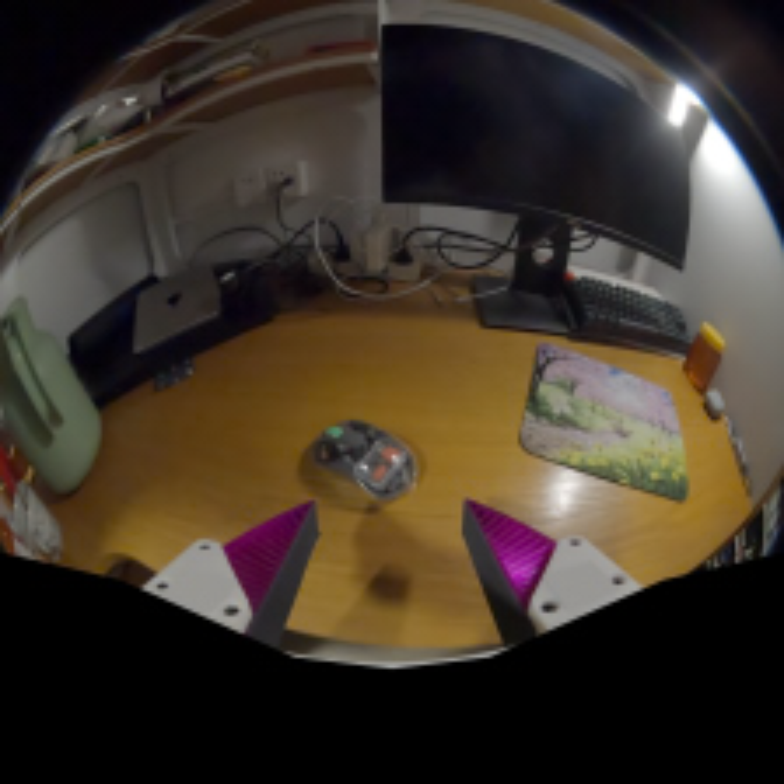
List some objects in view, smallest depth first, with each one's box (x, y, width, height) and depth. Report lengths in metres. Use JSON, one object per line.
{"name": "transparent computer mouse", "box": [312, 420, 104, 80], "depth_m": 0.255}
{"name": "floral mouse pad", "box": [522, 343, 168, 157], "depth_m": 0.311}
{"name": "black keyboard", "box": [564, 276, 126, 81], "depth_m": 0.411}
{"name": "silver laptop", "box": [133, 266, 87, 88], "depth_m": 0.446}
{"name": "white wall socket", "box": [266, 161, 42, 35], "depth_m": 0.500}
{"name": "white wall socket", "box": [234, 168, 32, 38], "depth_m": 0.506}

